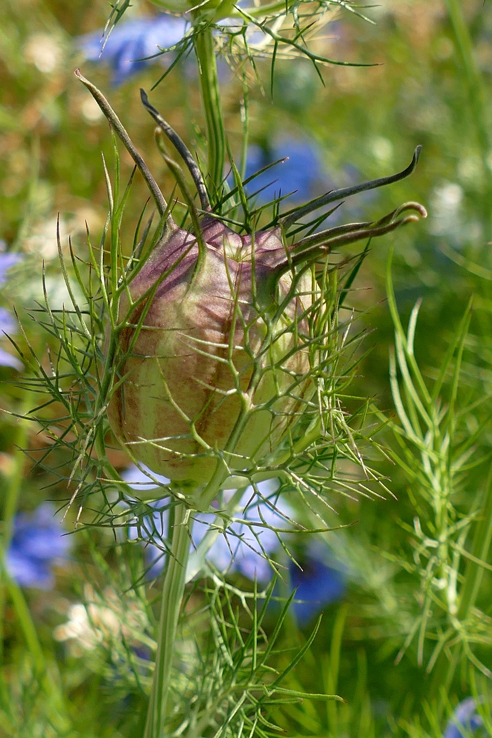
the nigella seed pod at (221, 334) span across = 2.4 centimeters
the green stem at (211, 106) grasp width = 0.2 centimeters
spatial distance the green stem at (211, 106) to the nigella seed pod at (221, 334) = 3.2 centimeters
